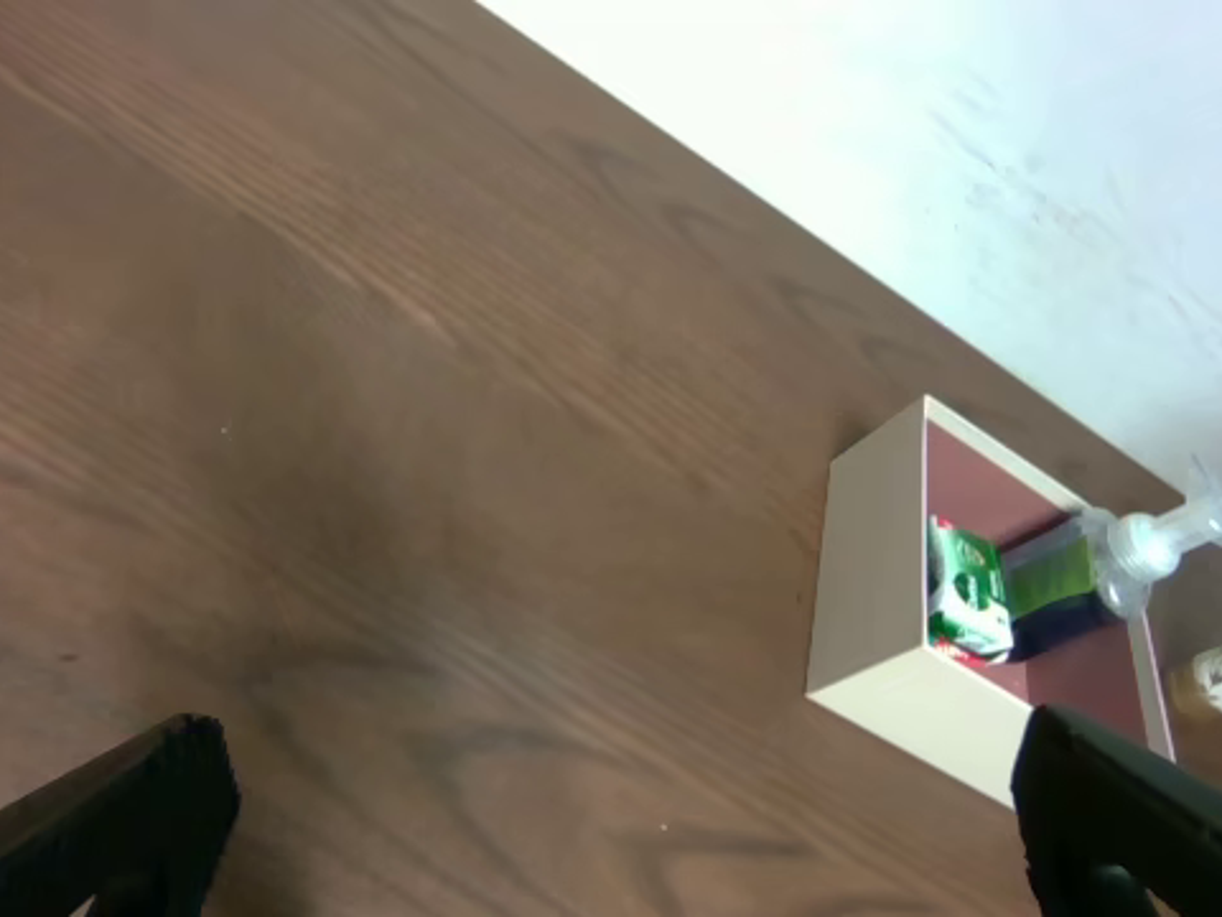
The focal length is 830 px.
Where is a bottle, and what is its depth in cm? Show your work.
Location: (1083, 571)
Endpoints: (1086, 510), (1134, 614)
Size in pixels = √((1134 - 1086)² + (614 - 510)²) = 115 px
Real size ≈ 7.0 cm
Distance = focal length × real size / size in pixels = 830 × 7.0 / 115 = 50.5 cm
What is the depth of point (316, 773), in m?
0.334
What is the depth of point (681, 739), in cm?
42.3
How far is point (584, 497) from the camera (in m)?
0.471
